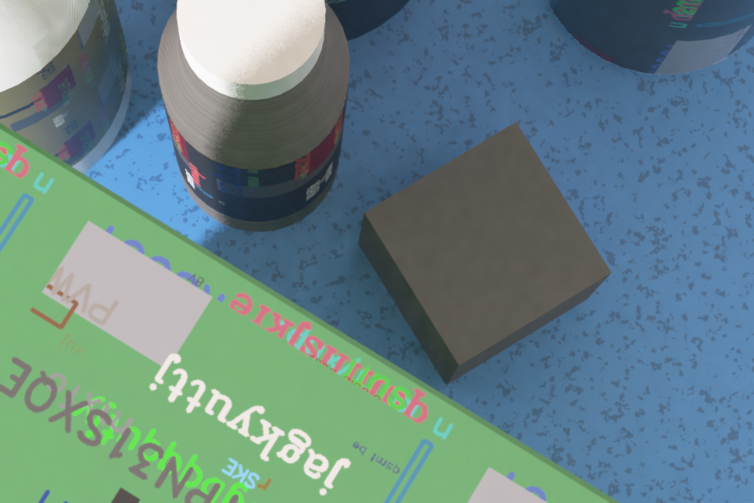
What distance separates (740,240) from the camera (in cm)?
57.5

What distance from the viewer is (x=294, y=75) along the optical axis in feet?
1.460

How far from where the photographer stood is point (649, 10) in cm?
52.5

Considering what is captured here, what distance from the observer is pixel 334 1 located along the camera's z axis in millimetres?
538

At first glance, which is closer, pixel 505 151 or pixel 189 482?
pixel 189 482

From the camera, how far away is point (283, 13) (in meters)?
0.443

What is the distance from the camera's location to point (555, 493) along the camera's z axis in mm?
286

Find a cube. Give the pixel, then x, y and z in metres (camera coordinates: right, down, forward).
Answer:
(481, 253), at (0.025, 0.000, 0.527)

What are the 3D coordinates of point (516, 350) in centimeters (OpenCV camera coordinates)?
(3.6, 2.6, 56.7)

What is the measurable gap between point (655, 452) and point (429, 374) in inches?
2.42

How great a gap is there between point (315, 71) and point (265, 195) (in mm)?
66

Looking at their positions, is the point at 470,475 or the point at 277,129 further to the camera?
the point at 277,129

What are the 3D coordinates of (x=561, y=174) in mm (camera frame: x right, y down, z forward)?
(48, -20, 576)

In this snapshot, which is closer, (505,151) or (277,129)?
(277,129)

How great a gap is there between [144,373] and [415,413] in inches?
1.40

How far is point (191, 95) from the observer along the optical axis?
467 mm

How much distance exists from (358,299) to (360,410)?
0.924 ft

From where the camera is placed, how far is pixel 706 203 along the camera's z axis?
57.6cm
